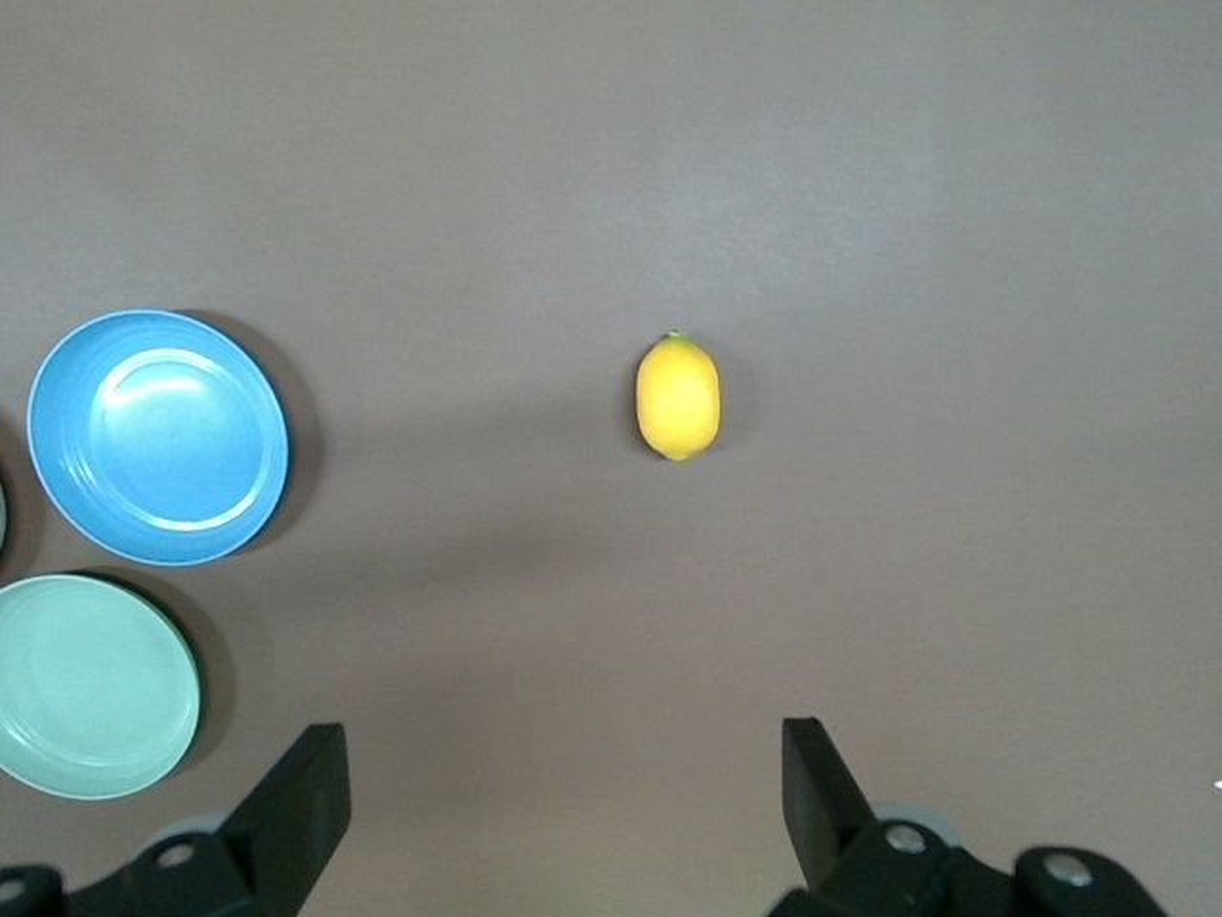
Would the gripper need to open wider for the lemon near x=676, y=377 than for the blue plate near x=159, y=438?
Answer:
No.
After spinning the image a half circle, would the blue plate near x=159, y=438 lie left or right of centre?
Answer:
Right.
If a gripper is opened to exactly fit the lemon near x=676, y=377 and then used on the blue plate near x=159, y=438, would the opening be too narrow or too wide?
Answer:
Too narrow.
